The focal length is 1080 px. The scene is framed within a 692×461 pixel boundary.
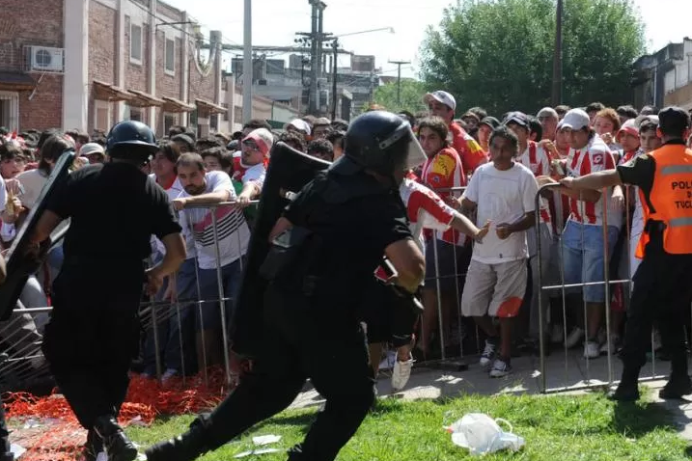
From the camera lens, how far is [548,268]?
9156mm

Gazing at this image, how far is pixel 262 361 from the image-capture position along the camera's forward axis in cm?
493

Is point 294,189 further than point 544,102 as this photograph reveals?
No

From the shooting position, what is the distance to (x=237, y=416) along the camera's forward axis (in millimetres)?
4891

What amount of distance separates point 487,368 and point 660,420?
224 cm

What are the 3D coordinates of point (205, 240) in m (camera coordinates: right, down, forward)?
(-1.11, 0.08, 8.49)

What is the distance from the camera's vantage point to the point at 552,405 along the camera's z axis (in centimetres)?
701

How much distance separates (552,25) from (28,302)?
41833 millimetres

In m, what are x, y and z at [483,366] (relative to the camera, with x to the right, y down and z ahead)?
(1.12, 1.11, 8.72)

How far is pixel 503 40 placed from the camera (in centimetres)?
4694

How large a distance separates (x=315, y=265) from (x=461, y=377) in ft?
13.5

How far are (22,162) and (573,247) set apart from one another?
5688 millimetres

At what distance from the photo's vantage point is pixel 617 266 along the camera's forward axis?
8725 mm

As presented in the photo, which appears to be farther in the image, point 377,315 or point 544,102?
point 544,102

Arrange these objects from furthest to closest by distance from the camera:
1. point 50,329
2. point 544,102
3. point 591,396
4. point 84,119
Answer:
point 544,102 → point 84,119 → point 591,396 → point 50,329

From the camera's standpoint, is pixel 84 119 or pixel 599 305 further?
pixel 84 119

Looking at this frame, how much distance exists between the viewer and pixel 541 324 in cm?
778

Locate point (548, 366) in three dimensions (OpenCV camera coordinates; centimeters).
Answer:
(164, 111, 865)

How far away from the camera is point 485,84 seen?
47198mm

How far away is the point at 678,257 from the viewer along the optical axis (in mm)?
6934

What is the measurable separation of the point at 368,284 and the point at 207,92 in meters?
51.8

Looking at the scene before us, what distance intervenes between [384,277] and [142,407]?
303cm

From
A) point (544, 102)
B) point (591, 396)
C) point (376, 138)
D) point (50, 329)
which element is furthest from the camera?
point (544, 102)
